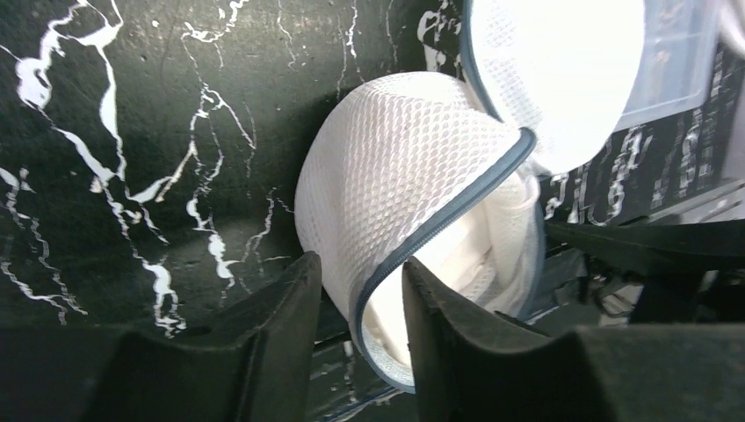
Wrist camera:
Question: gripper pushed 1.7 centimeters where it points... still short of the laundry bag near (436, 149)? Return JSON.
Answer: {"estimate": true}

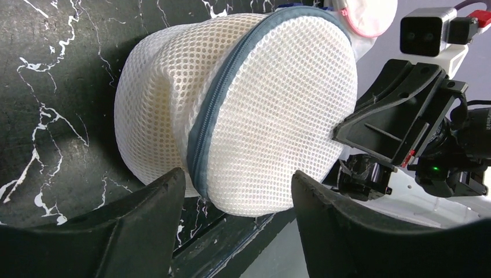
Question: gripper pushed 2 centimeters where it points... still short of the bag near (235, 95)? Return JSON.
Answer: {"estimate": true}

